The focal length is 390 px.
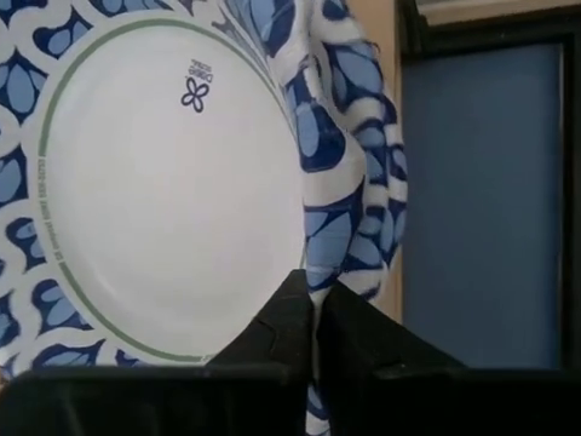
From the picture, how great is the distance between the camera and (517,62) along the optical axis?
0.314 metres

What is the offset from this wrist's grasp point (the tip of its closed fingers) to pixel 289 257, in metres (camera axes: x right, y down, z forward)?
(-0.006, -0.004, 0.044)

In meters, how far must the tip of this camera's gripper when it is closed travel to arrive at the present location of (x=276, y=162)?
0.061

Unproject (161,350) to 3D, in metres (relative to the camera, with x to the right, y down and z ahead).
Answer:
(-0.056, 0.057, 0.167)

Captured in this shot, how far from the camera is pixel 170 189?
172 millimetres

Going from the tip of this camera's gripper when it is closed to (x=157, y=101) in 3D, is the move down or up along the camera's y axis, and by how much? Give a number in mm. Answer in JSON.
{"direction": "up", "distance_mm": 70}

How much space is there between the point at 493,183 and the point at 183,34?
0.850ft

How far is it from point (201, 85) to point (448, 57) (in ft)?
0.811

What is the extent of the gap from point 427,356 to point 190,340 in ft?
0.415

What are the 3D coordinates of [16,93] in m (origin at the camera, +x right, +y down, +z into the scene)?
(-0.120, -0.054, 0.165)

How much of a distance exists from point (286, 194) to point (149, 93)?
77mm

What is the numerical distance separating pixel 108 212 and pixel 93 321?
0.050 metres

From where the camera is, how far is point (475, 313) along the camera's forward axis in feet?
1.021

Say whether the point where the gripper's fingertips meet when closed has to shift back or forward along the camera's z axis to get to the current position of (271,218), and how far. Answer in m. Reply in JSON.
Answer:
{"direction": "forward", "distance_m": 0.047}

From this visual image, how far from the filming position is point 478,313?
310 millimetres

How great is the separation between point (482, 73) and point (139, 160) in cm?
28.0

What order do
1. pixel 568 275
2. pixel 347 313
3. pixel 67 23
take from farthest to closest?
1. pixel 568 275
2. pixel 67 23
3. pixel 347 313

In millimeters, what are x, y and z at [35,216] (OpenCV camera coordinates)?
(-118, -1, 175)

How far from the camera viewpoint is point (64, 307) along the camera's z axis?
17.1cm

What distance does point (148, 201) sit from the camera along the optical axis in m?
0.176

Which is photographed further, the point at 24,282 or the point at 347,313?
the point at 24,282

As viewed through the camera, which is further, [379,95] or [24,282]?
[24,282]

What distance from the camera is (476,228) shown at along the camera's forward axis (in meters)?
0.315

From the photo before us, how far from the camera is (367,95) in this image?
0.102m

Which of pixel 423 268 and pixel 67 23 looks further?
pixel 423 268

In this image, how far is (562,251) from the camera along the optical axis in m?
0.294

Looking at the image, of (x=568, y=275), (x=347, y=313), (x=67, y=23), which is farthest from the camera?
(x=568, y=275)
